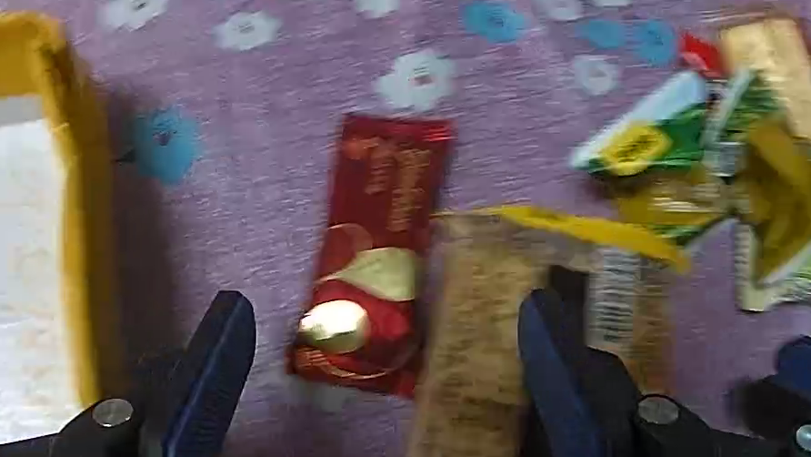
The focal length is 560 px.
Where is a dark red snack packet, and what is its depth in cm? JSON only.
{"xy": [356, 332], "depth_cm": 14.2}
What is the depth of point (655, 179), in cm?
16.1
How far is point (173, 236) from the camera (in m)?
0.15
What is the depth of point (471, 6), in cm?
20.6
